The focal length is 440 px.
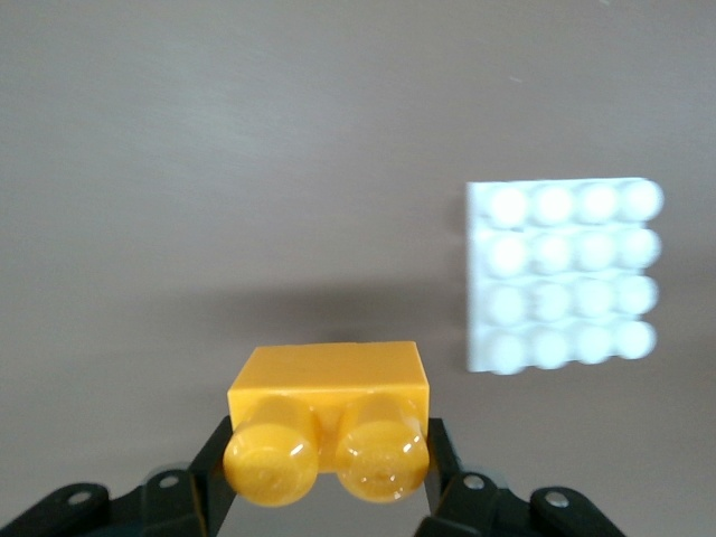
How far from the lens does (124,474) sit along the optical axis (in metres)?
0.27

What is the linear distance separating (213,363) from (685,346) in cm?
34.5

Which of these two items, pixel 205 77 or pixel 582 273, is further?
pixel 582 273

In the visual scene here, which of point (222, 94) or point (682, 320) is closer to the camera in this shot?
point (222, 94)

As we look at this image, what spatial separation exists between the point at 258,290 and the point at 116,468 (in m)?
0.14

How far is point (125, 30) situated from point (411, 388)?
0.24 meters

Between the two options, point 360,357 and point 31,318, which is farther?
point 31,318

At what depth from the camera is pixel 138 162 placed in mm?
245

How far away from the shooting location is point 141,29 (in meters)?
0.23

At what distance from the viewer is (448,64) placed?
26.6 centimetres

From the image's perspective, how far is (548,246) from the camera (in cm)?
27.5

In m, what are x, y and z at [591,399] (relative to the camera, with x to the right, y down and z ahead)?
(0.172, 0.095, 0.322)

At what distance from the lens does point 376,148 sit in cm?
26.7

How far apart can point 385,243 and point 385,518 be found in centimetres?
19.6

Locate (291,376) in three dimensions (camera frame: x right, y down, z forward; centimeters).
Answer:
(-2.3, 3.4, 14.4)

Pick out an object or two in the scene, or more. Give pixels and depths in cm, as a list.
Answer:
- yellow block (328, 408): 13.7 cm

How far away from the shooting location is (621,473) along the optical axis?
33.6 centimetres

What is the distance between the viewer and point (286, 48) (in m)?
0.25
